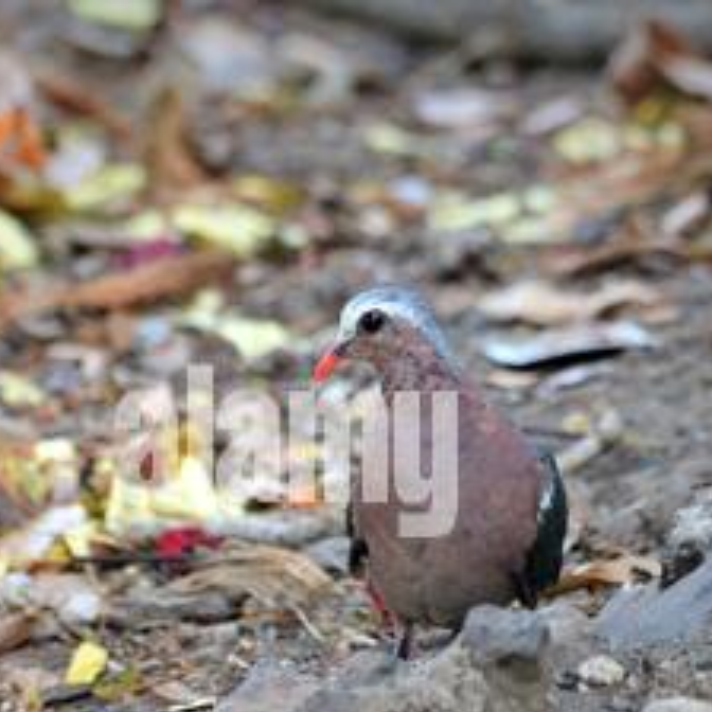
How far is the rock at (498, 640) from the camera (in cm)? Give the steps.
Edges: (457, 641), (551, 641)
Actual span ≈ 15.4 cm
Span in pixels = 551 − 457 = 94 px
Focal length ≈ 2130 px
Depth = focal length × actual span ÷ span in pixels = 2130 × 15.4 ÷ 94 = 349.0 cm
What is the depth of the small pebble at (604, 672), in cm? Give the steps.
Edges: (576, 670), (626, 670)
Actual span ≈ 8.8 cm
Span in pixels = 626 − 576 = 50 px
Depth = focal length × actual span ÷ span in pixels = 2130 × 8.8 ÷ 50 = 374.9 cm
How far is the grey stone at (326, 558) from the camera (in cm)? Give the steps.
Edges: (305, 552), (348, 552)
Actual span ≈ 10.7 cm
Span in pixels = 348 − 305 = 43 px
Depth = focal length × actual span ÷ span in pixels = 2130 × 10.7 ÷ 43 = 530.0 cm
